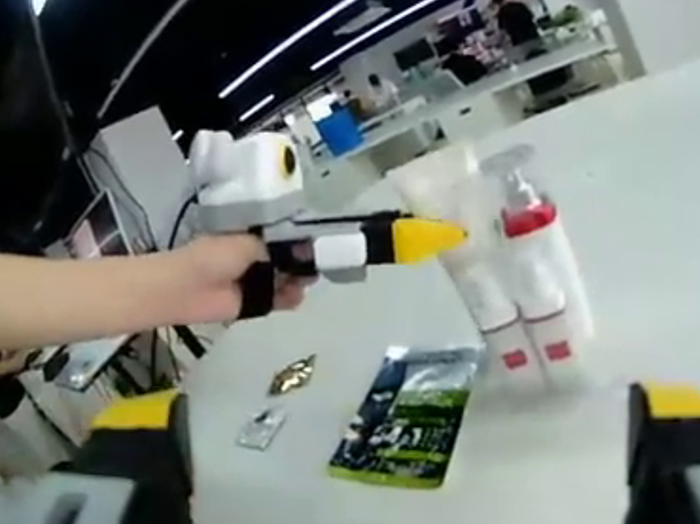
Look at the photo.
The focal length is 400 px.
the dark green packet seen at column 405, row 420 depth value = 312 mm.
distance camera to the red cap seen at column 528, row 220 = 231 mm.
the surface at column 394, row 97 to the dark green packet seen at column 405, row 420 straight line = 5350 mm.
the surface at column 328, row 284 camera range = 709 mm.
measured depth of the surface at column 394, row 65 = 4936 mm.
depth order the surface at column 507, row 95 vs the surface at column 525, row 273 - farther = The surface at column 507, row 95.
